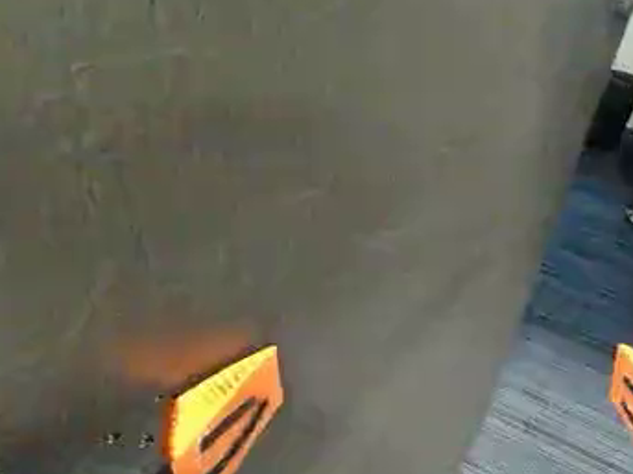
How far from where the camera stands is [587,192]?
1.930 m

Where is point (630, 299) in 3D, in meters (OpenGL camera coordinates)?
(1.093, -0.219, -1.326)

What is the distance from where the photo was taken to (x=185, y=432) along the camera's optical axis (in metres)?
0.142

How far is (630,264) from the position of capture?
1478 millimetres

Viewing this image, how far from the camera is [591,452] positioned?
927 mm

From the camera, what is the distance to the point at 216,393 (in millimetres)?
161

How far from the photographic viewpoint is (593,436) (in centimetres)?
95.9

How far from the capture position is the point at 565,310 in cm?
130.6

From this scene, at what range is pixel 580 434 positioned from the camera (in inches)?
38.09

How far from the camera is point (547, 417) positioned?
1.015 meters
